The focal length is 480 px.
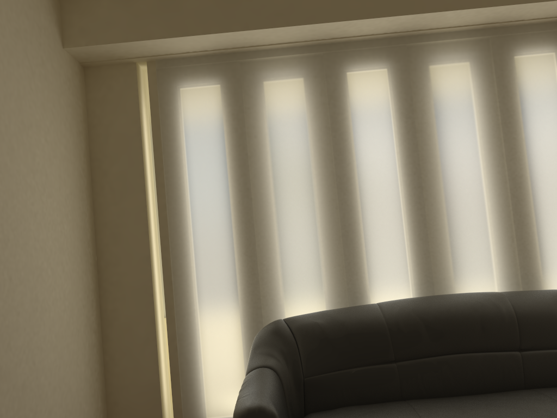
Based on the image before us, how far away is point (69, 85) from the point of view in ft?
9.69

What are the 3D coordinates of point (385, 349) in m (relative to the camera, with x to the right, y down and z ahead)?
(0.58, 0.76, 2.61)

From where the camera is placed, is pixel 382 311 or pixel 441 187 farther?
pixel 441 187

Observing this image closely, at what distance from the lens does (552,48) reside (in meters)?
3.14

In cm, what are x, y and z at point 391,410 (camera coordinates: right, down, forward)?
(55, 97, 233)

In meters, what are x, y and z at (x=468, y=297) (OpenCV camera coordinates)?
(1.09, 0.51, 2.77)

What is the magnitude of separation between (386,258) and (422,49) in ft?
4.54

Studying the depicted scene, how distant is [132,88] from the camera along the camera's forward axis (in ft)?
10.5

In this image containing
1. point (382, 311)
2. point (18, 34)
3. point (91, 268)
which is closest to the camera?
point (18, 34)

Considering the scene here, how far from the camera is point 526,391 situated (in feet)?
8.01

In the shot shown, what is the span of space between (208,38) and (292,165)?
3.07 feet

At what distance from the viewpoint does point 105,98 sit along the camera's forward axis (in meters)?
3.18

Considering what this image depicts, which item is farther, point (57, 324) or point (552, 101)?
point (552, 101)

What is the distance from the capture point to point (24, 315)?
7.26 feet

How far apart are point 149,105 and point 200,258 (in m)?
1.74

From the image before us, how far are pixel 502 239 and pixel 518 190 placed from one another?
33cm

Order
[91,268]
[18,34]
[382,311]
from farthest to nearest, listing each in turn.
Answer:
[91,268] → [382,311] → [18,34]

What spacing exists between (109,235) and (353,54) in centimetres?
198

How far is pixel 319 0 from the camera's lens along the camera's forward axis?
114 inches

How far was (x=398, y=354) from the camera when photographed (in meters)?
2.61

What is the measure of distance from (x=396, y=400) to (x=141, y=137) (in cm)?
221

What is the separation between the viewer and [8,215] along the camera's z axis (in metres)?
2.16

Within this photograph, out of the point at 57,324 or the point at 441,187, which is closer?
the point at 57,324
